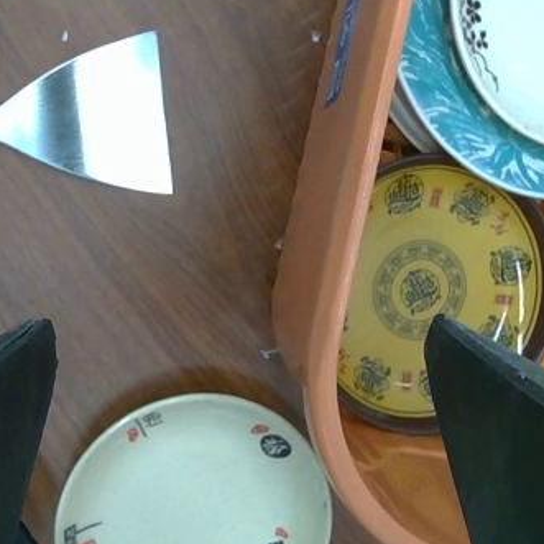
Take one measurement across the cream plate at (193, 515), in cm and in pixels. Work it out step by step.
Real size ≈ 15.0 cm
Edge pixels: (56, 518), (330, 514)
Size in pixels = √((330 − 56)² + (518 − 514)²) = 274 px
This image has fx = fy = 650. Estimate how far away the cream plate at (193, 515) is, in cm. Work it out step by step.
Depth = focal length × real size / size in pixels = 650 × 15.0 / 274 = 35.6 cm
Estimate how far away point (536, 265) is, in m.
0.358
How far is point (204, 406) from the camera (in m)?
0.351
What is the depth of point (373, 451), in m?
0.307
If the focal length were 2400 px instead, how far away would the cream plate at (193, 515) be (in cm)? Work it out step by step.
Depth = focal length × real size / size in pixels = 2400 × 15.0 / 274 = 131.4 cm
